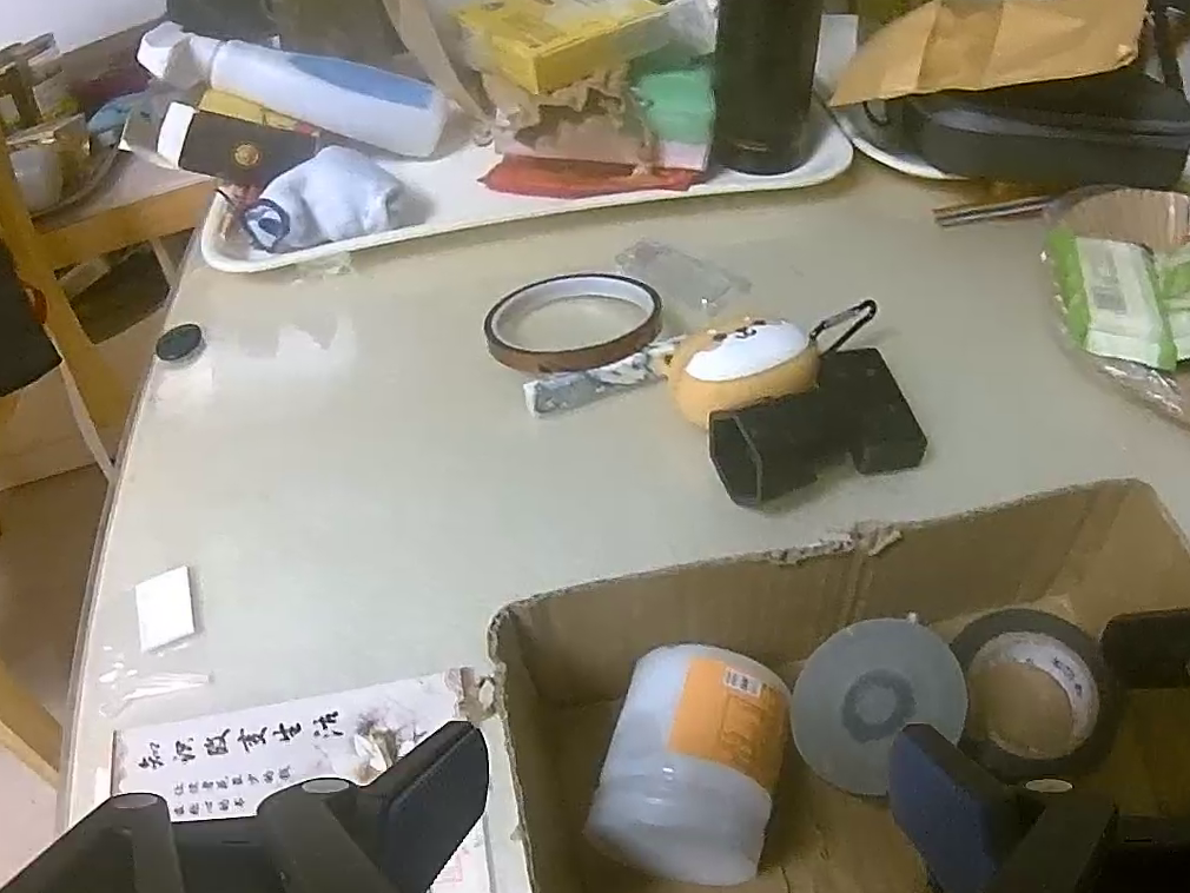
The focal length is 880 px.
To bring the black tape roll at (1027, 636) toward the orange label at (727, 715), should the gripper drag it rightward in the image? no
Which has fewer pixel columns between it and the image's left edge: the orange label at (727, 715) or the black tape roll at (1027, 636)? the orange label
